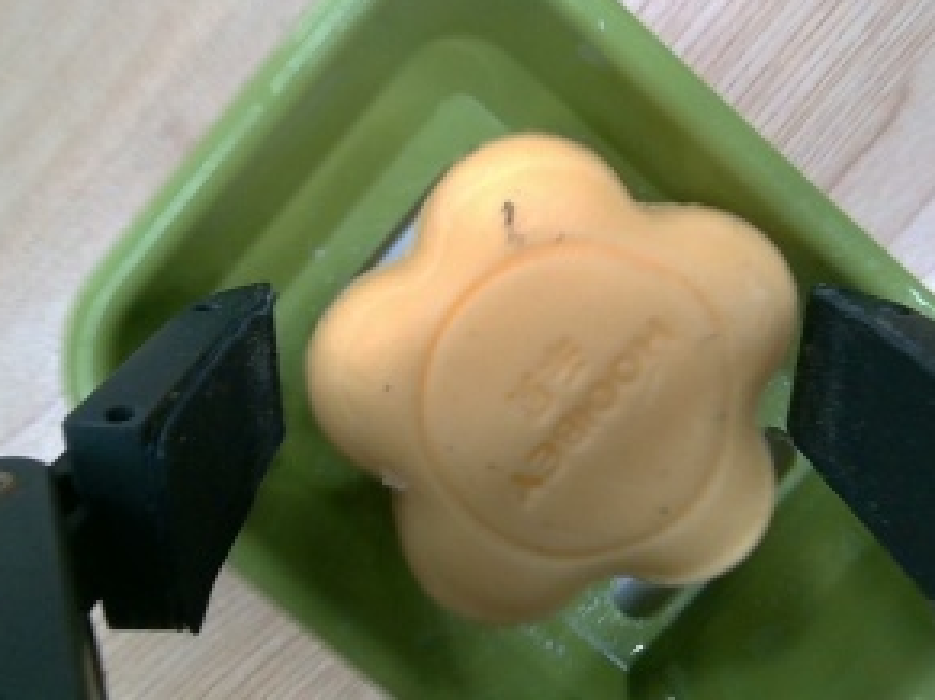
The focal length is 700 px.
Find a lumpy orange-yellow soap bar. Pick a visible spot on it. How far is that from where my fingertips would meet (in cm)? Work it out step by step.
Where the fingertips would meet: at (525, 361), depth ≈ 11.4 cm
Lumpy orange-yellow soap bar: at (544, 361), depth ≈ 7.0 cm
Ahead = object depth - fingertip depth = 7.0 - 11.4 = -4.4 cm
Right of the fingertips ≈ -0.2 cm
Down from the fingertips ≈ -0.3 cm
Straight-line distance = sqrt(ahead^2 + right^2 + down^2) = sqrt((-4.4)^2 + (-0.2)^2 + (-0.3)^2) = 4.4 cm
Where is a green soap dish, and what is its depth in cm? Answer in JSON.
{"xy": [464, 43], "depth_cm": 11.1}
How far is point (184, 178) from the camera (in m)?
0.093
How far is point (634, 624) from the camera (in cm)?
12.4
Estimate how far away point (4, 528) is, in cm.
5.8
